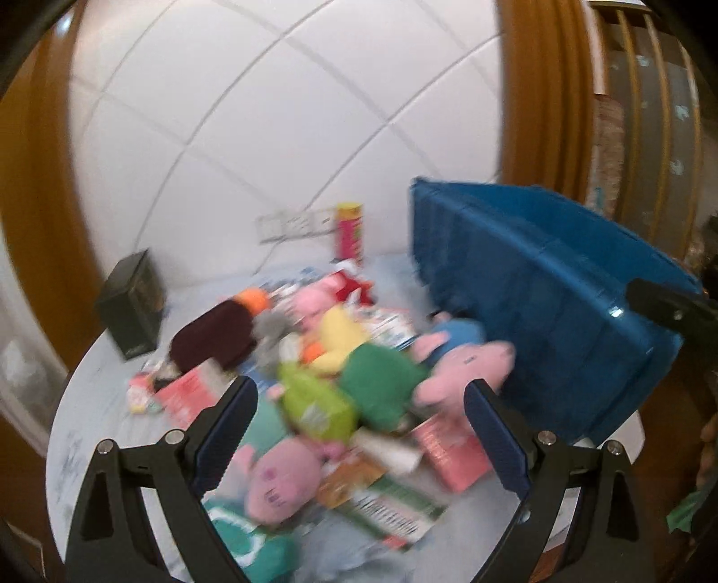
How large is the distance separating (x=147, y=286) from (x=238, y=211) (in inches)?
13.69

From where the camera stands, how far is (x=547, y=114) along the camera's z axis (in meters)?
0.615

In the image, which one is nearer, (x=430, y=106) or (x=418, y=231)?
(x=418, y=231)

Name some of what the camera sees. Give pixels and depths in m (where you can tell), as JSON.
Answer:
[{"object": "pale round table", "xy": [94, 403]}, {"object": "yellow plush", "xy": [337, 332], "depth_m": 0.393}, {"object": "green plush", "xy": [380, 381], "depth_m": 0.343}, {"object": "dark box", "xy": [132, 306], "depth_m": 0.471}]

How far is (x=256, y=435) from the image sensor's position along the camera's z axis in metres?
0.316

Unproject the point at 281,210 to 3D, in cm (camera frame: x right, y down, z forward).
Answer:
(-23.1, -27.9, 77.4)

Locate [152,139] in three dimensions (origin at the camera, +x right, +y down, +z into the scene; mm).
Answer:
(-597, -475, 523)

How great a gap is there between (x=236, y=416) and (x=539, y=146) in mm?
1109

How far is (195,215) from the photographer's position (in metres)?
0.700

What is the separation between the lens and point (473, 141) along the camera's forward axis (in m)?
0.781

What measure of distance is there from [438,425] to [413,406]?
0.044m

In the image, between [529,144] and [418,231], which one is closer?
[418,231]

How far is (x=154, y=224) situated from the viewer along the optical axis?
2.182 ft

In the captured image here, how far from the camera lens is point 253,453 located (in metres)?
0.299

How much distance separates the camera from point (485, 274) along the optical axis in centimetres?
37.3

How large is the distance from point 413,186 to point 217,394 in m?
0.544

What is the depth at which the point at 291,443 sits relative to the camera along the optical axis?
12.43 inches

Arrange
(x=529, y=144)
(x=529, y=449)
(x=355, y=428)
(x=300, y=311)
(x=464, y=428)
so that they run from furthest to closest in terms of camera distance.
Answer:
1. (x=529, y=144)
2. (x=300, y=311)
3. (x=355, y=428)
4. (x=464, y=428)
5. (x=529, y=449)
